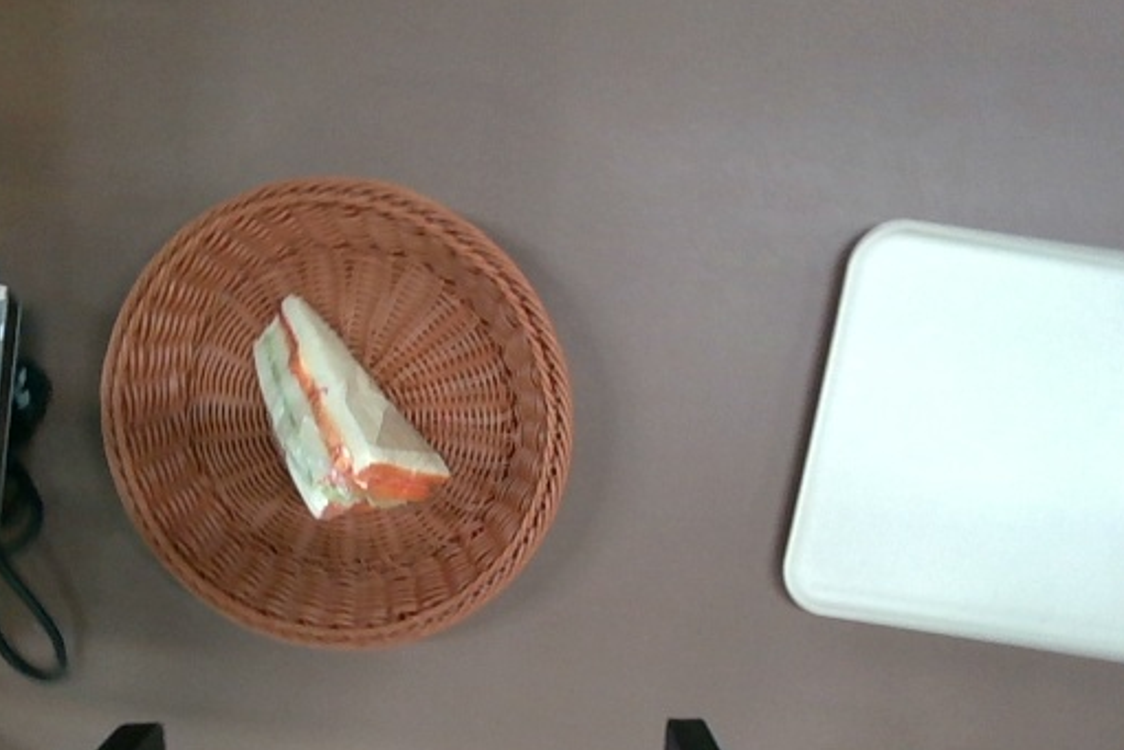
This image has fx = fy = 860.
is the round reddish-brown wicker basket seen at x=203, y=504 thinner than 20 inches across yes
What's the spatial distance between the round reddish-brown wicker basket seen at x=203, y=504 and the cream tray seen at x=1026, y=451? 21.9 inches
